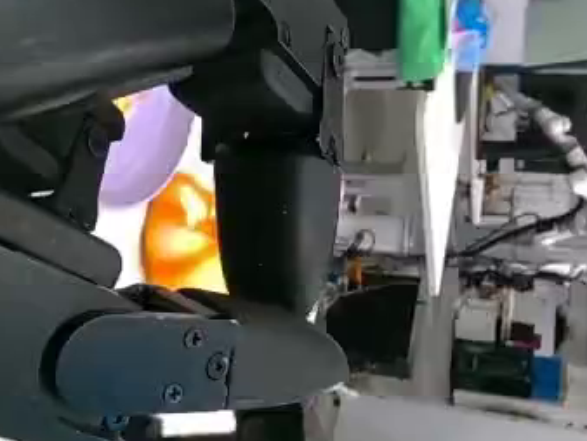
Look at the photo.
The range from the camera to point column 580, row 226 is 2.318 m.
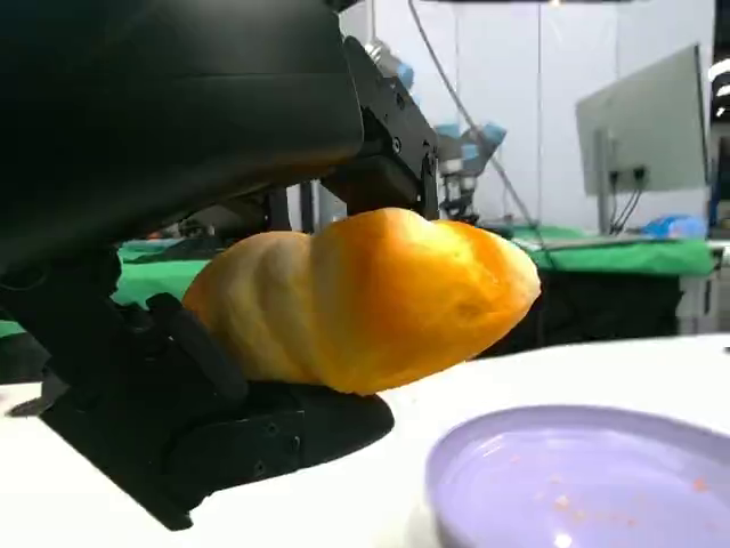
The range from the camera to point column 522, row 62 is 1.975 m.
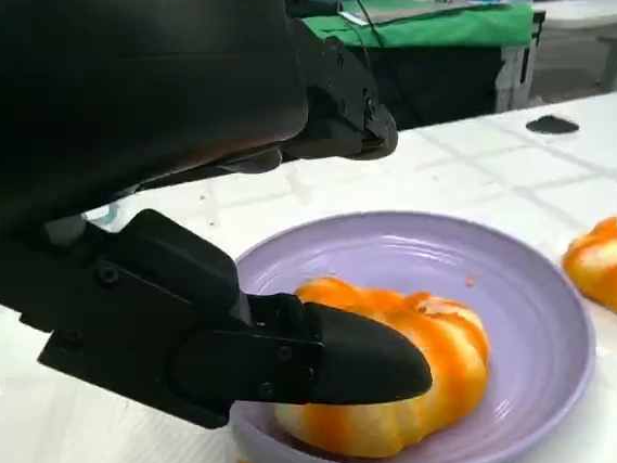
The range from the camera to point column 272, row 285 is 0.281 m.
